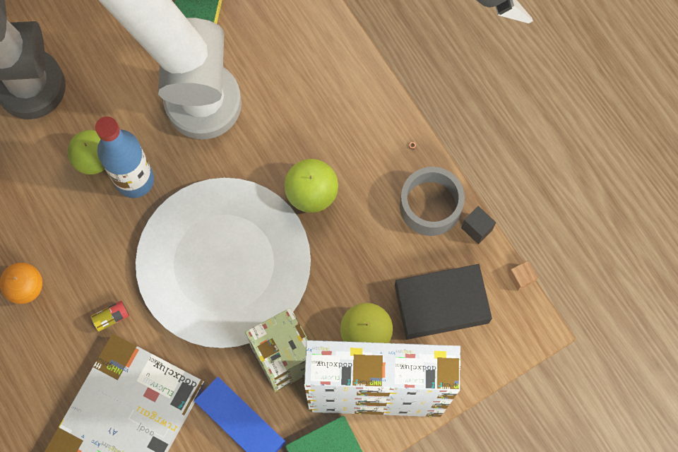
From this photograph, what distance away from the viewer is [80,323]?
70.28 inches

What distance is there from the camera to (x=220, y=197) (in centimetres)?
182.5

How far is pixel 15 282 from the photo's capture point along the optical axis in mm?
1744

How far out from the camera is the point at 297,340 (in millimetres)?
1648

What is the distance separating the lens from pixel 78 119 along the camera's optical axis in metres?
1.869

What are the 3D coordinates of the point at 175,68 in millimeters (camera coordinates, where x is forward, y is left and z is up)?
(1653, 222, 214)

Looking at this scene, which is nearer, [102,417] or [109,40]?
[102,417]

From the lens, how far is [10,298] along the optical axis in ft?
5.754

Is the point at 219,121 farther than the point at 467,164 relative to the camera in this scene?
No

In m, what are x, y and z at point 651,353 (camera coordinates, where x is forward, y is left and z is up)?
(2.637, -0.678, -0.277)

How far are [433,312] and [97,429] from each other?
50.7 centimetres

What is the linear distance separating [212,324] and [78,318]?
0.650 feet

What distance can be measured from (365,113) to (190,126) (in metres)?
0.269

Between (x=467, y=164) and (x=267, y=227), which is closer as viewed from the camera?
(x=267, y=227)

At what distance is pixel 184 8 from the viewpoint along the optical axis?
1885mm

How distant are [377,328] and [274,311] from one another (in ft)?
0.534

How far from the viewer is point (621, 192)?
273.4 centimetres
